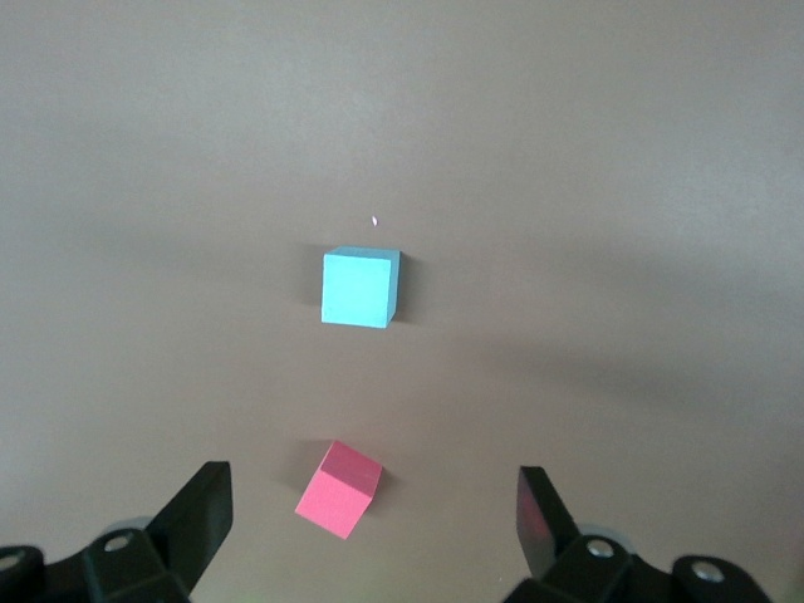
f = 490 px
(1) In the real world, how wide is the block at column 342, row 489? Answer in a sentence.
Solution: Side to side, the width of the block at column 342, row 489 is about 60 mm.
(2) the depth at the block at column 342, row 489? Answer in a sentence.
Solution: From the lens, the block at column 342, row 489 is about 484 mm away.
